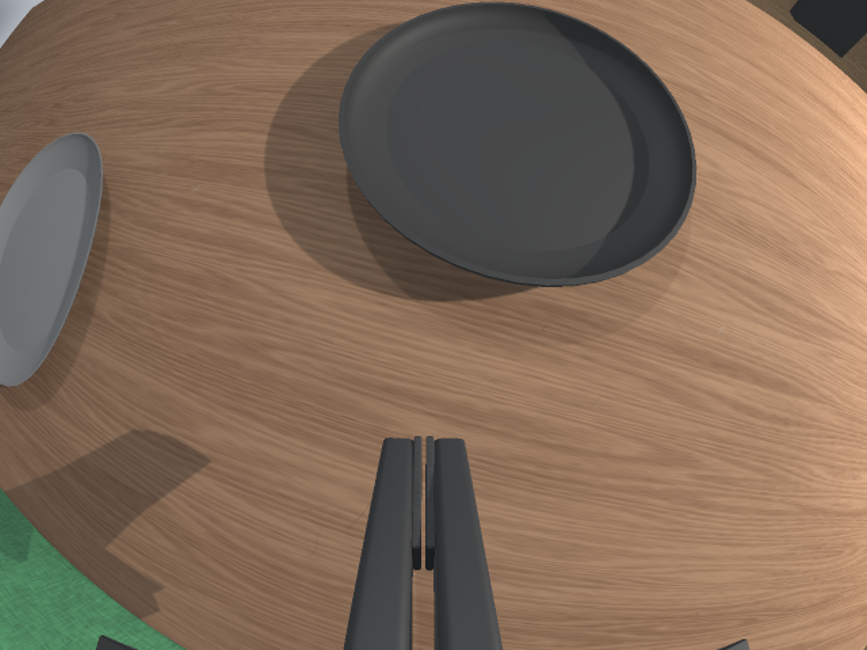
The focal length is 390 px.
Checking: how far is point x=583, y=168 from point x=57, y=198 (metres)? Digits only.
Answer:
0.31
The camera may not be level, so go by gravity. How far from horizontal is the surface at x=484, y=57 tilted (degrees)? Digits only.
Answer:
0
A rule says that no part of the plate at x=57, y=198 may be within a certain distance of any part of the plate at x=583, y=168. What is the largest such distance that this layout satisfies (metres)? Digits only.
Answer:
0.14
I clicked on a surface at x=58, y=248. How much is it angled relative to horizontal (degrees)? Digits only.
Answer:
0
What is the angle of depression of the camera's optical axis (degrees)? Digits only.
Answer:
80
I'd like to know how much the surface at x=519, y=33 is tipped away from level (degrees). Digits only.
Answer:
25
